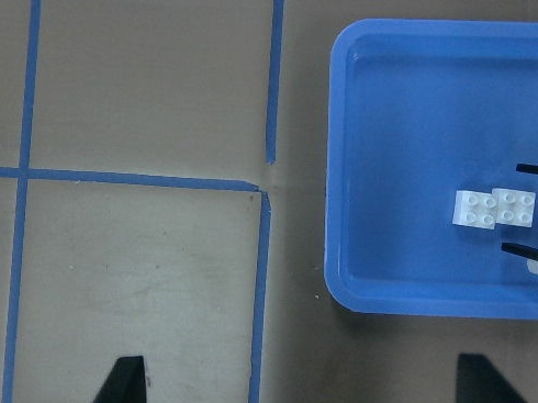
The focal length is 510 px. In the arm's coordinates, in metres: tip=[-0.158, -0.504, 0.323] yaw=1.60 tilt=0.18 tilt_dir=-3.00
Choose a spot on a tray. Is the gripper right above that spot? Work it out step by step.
Tray: pixel (404, 133)
Spot straight below the gripper: (288, 258)
Error right in the picture ≈ 0.114 m
Error up in the picture ≈ 0.119 m
Picture right, in the arm's axes = (cos(yaw), sin(yaw)) = (cos(1.60), sin(1.60)) = (-0.029, 1.000)
Picture up, in the arm's axes = (-sin(yaw), cos(yaw)) = (-1.000, -0.029)
Move = error right × picture right + error up × picture up = 0.114 × (-0.029, 1.000) + 0.119 × (-1.000, -0.029) = (-0.122, 0.111) m
Goal = tip + move = (-0.158, -0.504) + (-0.122, 0.111) = (-0.280, -0.393) m
Distance to move = √((-0.122)² + 0.111²) = 0.165 m
Lined up (within 0.02 m)? 0.165 ≥ 0.02, so no
